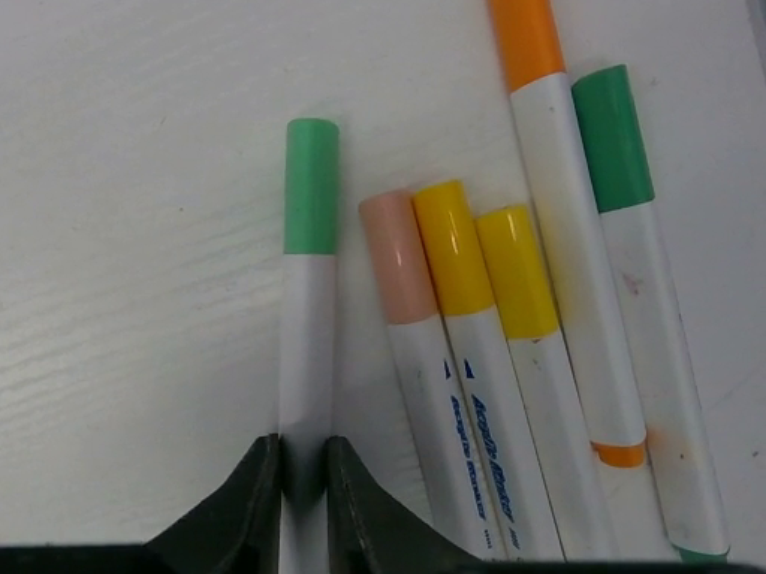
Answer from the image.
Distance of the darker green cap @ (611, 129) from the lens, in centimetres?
Approximately 12.7 centimetres.

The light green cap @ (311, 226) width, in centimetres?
Probably around 1.2 centimetres.

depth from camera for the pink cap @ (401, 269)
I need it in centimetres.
The camera is 13.5 centimetres from the pink cap @ (401, 269).

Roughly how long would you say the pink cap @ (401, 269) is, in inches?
I'd guess 1.2 inches.

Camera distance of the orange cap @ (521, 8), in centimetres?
Estimated at 12.4 centimetres.

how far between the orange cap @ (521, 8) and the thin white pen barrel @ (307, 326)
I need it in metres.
Around 0.082 metres.

